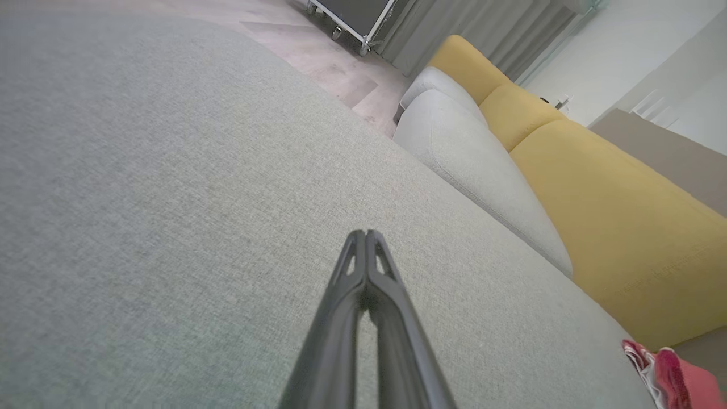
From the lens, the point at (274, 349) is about 13.8 cm away.
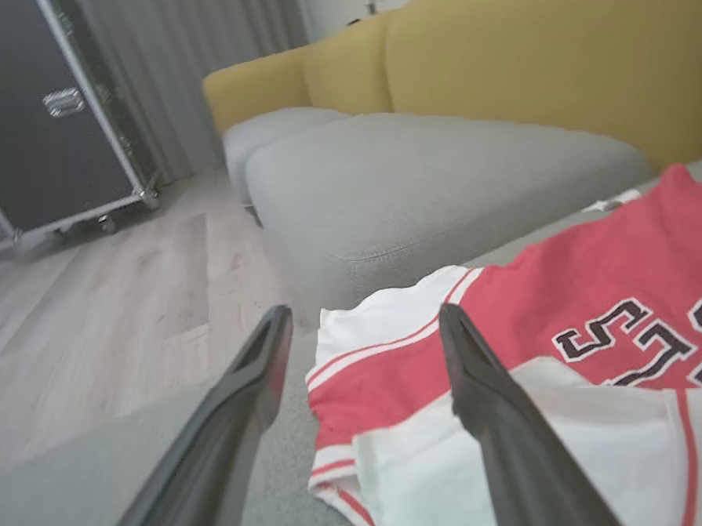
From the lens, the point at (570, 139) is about 63.6 cm away.
